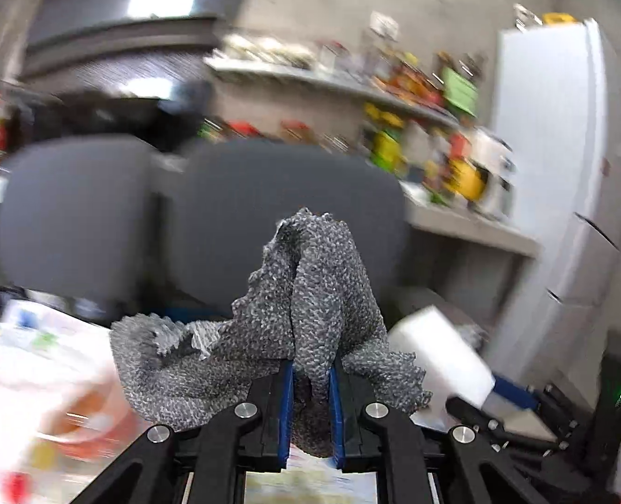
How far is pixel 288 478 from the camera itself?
242 millimetres

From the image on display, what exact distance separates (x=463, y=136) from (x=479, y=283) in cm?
56.1

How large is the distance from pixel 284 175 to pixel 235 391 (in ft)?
1.23

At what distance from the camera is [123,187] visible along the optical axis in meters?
0.36

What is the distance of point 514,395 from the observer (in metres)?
0.19

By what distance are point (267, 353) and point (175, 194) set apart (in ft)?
1.24

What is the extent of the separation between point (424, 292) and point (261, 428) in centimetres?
113.4

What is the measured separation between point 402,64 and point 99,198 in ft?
3.00

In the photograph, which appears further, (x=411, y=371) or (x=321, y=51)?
(x=321, y=51)

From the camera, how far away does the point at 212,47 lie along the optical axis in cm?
69.0

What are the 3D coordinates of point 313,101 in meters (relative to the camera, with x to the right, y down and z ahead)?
(0.010, -0.482, 0.820)

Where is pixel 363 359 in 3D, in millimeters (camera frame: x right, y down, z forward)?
(20, 41, 102)

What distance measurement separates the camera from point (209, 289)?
1.415ft

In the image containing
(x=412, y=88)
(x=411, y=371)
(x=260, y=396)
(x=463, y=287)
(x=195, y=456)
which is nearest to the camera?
(x=195, y=456)

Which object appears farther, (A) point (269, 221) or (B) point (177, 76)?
(B) point (177, 76)

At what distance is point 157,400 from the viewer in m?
0.09

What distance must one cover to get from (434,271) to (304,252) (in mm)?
1181

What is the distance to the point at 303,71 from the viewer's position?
0.68 metres

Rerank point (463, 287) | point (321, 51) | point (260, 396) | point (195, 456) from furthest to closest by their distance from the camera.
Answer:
point (463, 287)
point (321, 51)
point (260, 396)
point (195, 456)

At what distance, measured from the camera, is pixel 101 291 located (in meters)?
0.37

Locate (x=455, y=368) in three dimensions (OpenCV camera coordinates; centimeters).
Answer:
(12.1, 9.3, 19.8)

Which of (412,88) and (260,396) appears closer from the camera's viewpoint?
(260,396)

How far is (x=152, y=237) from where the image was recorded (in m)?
0.41
